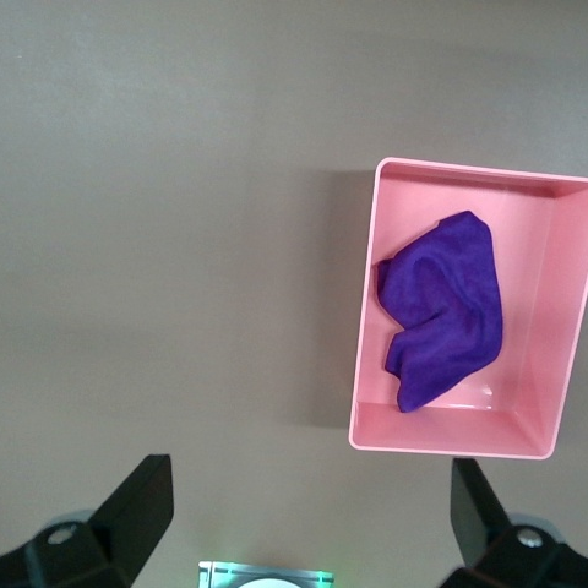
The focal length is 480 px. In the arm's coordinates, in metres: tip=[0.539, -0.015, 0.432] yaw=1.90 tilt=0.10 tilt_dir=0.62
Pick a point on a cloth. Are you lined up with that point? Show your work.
Cloth: pixel (442, 310)
Going straight down, the gripper lands at: (326, 270)
Offset right in the image: about 0.137 m
Offset up in the image: about -0.044 m
Image right, in the arm's axes = (cos(yaw), sin(yaw)) = (cos(1.90), sin(1.90)) = (-0.323, 0.946)
Image up, in the arm's axes = (-sin(yaw), cos(yaw)) = (-0.946, -0.323)
Move = offset right * image right + offset up * image up = 0.137 * (-0.323, 0.946) + (-0.044) * (-0.946, -0.323) = (-0.003, 0.144) m
New position = tip + move = (0.539, -0.015) + (-0.003, 0.144) = (0.536, 0.129) m
Distance to move = sqrt((-0.003)^2 + 0.144^2) = 0.144 m
Lined up (within 0.02 m)? 0.144 >= 0.02, so no
